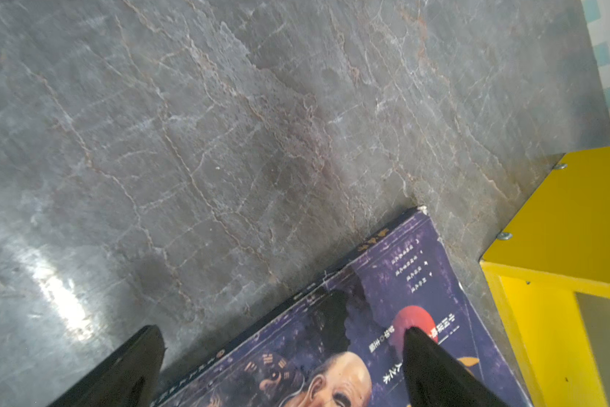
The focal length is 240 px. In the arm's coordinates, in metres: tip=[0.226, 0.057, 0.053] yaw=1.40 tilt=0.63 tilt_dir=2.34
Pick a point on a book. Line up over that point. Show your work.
Book: at (310, 369)
Where the gripper would land: (244, 301)
Offset right in the picture ≈ 0.035 m
Offset up in the picture ≈ -0.036 m
Picture right, in the arm's axes = (cos(yaw), sin(yaw)) = (cos(1.40), sin(1.40)) = (0.170, 0.985)
Picture up, in the arm's axes = (-sin(yaw), cos(yaw)) = (-0.985, 0.170)
Move = offset right × picture right + offset up × picture up = 0.035 × (0.170, 0.985) + (-0.036) × (-0.985, 0.170) = (0.041, 0.028) m
Target = tip + move = (0.226, 0.057) + (0.041, 0.028) = (0.267, 0.085) m
Distance to move = √(0.041² + 0.028²) = 0.050 m
Lined up before the move (within 0.02 m)? 0.050 ≥ 0.02, so no
